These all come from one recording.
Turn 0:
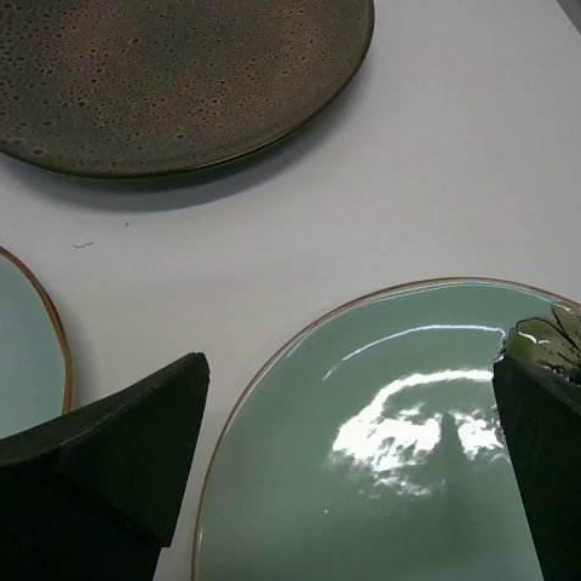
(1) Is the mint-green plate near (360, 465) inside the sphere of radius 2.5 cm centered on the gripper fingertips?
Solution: no
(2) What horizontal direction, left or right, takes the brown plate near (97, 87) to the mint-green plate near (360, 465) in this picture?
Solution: right
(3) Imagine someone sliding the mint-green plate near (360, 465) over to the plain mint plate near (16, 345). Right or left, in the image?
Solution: left
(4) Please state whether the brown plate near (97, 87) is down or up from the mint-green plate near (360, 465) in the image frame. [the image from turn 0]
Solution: up
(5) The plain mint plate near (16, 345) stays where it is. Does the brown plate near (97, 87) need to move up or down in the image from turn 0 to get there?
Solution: down
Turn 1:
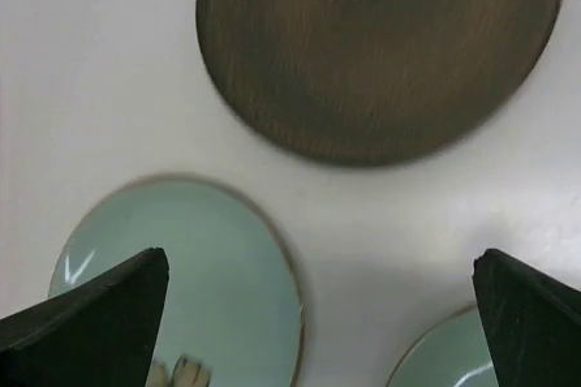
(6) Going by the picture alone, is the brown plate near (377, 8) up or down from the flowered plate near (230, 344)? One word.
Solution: up
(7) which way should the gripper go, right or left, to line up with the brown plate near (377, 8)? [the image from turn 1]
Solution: right
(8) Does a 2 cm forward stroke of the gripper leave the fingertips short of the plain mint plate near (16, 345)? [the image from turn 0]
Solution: yes
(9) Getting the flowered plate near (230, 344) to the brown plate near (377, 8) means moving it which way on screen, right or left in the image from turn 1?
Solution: right
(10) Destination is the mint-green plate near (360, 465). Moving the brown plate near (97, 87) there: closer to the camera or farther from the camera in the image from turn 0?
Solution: closer
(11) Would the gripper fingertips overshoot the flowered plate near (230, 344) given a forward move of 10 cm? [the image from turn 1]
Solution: yes
